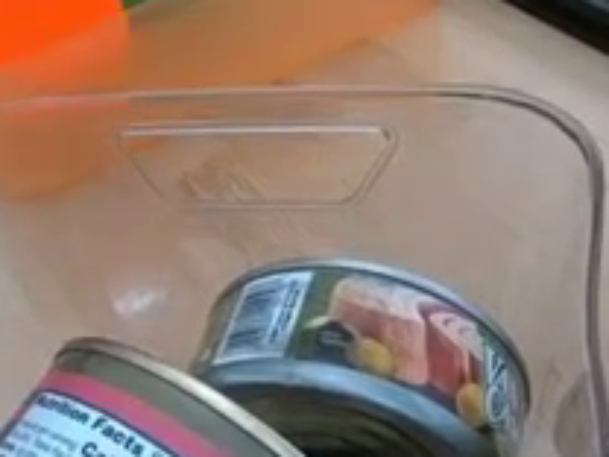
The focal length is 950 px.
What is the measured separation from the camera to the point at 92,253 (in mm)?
366

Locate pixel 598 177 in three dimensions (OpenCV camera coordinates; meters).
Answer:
(0.108, -0.018, 0.370)

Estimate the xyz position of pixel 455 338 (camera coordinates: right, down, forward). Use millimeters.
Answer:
(33, 25, 216)

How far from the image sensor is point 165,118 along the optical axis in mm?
405

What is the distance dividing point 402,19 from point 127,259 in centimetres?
18.6

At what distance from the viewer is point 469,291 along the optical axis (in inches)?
13.20

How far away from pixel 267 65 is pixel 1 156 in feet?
0.409

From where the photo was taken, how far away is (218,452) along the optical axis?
0.485ft

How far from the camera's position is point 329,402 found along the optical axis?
0.202 meters

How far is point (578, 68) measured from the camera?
0.430 metres

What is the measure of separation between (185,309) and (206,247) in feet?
0.106

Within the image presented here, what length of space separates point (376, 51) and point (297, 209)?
0.372ft

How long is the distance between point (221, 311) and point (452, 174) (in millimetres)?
175

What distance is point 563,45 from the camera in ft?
1.456

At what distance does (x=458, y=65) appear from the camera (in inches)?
17.23

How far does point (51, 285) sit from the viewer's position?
354 millimetres

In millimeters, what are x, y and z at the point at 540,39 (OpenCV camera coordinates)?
(104, -84, 447)
